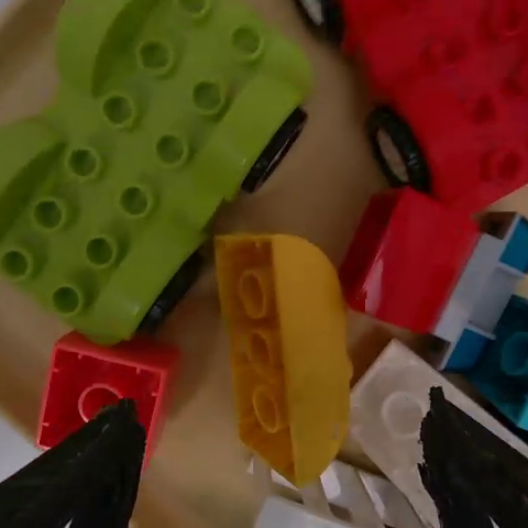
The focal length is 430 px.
fingertip centering move for the yellow curved block at (296,352)	0.004 m right; 0.010 m up
forward reach from the fingertips to the small red block at (103,392)	0.024 m
the small red block at (103,392) lateral displacement from the gripper axis	0.050 m left
depth at the yellow curved block at (296,352)	0.102 m
